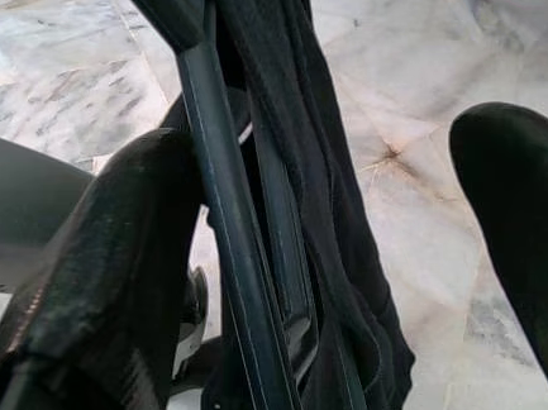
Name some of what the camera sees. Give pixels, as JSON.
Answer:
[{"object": "dark hanger", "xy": [219, 196]}]

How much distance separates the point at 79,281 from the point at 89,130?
103.0 centimetres

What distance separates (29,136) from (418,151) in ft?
2.475

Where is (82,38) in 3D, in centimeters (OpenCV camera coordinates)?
(-45.0, -39.3, 119.0)

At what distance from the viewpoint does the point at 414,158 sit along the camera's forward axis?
34.27 inches

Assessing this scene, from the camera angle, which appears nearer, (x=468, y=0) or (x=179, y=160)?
(x=179, y=160)

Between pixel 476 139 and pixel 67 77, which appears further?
pixel 67 77

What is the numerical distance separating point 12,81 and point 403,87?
0.839 metres

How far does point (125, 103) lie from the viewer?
41.58 inches

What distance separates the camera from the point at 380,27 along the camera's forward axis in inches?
41.14

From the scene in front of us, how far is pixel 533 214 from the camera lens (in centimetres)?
7.3

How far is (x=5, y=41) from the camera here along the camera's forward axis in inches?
47.45

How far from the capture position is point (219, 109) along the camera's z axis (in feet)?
0.272

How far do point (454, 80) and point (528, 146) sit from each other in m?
0.950

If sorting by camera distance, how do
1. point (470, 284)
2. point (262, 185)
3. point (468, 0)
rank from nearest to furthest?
point (262, 185) < point (470, 284) < point (468, 0)

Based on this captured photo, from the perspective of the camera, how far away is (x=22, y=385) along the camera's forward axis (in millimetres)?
65

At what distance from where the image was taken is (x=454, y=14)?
1.042m

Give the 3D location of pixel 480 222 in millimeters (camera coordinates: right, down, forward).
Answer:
(38, 3, 93)
